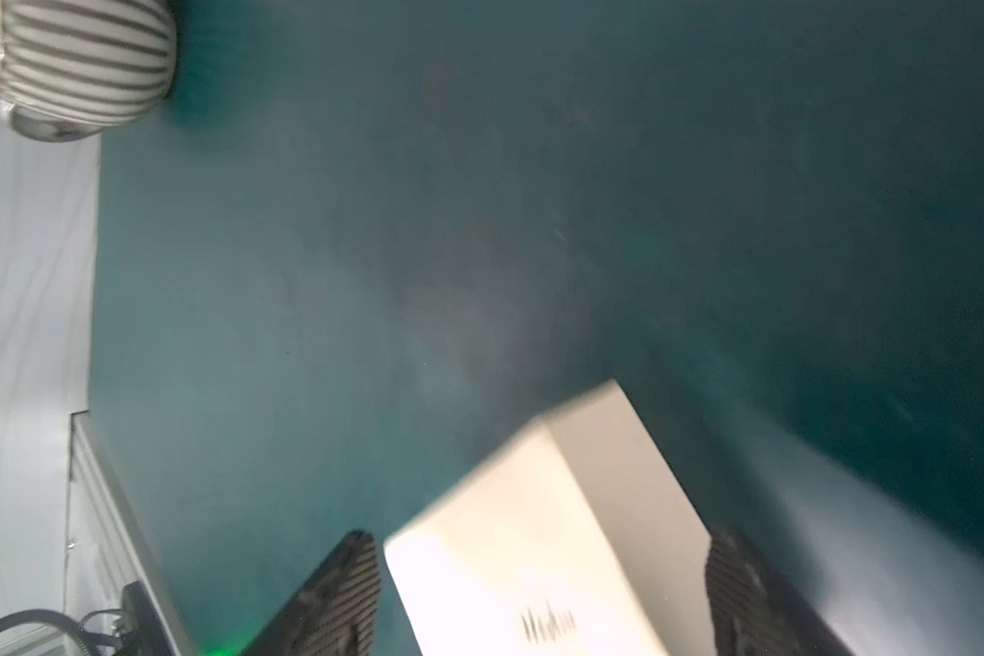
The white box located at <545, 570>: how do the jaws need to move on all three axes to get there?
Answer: right by 0.3 centimeters; down by 1.1 centimeters; forward by 0.7 centimeters
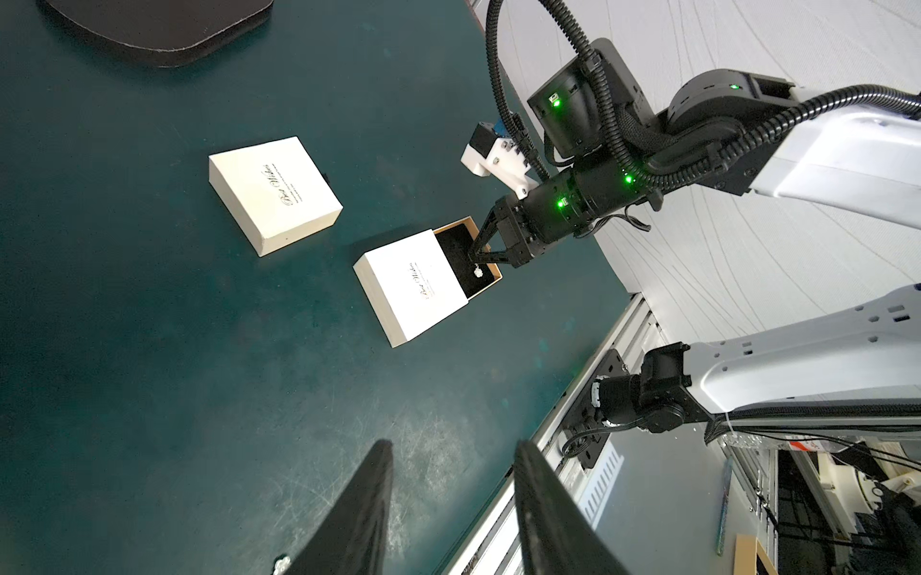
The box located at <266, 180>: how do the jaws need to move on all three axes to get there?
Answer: left by 16.4 centimeters; up by 3.2 centimeters; forward by 22.2 centimeters
